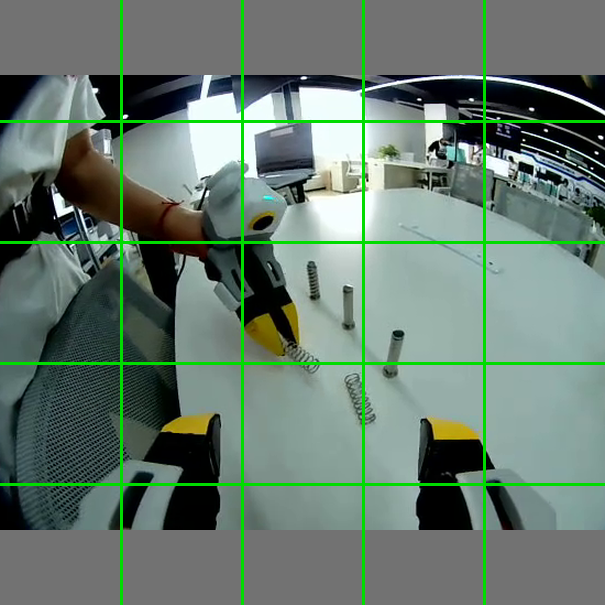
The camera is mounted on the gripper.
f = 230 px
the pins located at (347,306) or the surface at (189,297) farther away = surface at (189,297)
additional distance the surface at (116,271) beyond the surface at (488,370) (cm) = 9.1
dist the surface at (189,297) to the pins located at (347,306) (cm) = 29.8
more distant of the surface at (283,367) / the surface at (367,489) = surface at (283,367)
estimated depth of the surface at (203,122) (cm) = 279.2
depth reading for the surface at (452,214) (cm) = 64.8
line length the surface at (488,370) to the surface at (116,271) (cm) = 53.8
